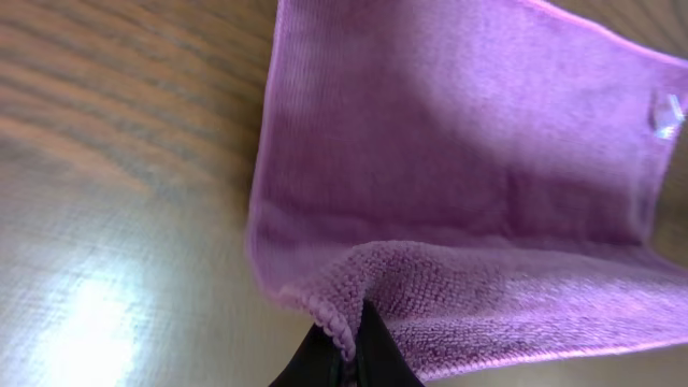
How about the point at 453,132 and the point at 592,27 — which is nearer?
the point at 453,132

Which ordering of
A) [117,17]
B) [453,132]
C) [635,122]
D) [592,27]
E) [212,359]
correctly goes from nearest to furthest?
[117,17] → [212,359] → [453,132] → [592,27] → [635,122]

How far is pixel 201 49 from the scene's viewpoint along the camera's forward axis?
0.502 ft

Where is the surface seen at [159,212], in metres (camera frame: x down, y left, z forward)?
(0.008, 0.083, 0.154)

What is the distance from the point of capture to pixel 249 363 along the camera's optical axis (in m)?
0.175

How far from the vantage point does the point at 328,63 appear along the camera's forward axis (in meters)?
0.171

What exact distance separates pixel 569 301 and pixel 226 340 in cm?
16.2

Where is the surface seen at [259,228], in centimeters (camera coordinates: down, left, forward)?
(1.6, 4.2, 16.6)

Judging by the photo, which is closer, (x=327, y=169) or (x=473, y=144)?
(x=327, y=169)

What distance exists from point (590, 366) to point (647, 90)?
21.0cm

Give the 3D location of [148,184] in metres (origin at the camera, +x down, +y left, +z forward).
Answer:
(-0.004, 0.086, 0.151)

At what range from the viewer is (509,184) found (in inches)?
8.54

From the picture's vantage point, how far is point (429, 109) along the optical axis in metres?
0.193

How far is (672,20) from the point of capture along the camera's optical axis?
10.15 inches

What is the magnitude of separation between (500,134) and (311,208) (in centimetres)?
12.5

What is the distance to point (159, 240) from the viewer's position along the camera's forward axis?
0.155 metres

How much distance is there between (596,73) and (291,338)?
255 mm

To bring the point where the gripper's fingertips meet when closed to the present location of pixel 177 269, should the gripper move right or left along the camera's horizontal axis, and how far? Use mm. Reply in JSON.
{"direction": "left", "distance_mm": 76}

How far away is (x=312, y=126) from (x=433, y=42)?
3.24 inches

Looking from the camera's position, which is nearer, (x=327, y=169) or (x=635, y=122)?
(x=327, y=169)

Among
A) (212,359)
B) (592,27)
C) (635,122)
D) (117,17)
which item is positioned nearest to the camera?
(117,17)

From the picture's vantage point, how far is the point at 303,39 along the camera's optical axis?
0.166 meters

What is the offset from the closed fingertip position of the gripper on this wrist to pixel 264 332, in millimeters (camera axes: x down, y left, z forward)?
(36, 41, 81)

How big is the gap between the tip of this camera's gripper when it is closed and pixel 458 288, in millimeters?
48

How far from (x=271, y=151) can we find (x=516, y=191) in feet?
0.505

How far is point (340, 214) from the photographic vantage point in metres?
0.180

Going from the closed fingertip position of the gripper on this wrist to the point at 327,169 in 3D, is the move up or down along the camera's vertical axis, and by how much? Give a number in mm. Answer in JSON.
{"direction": "up", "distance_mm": 46}
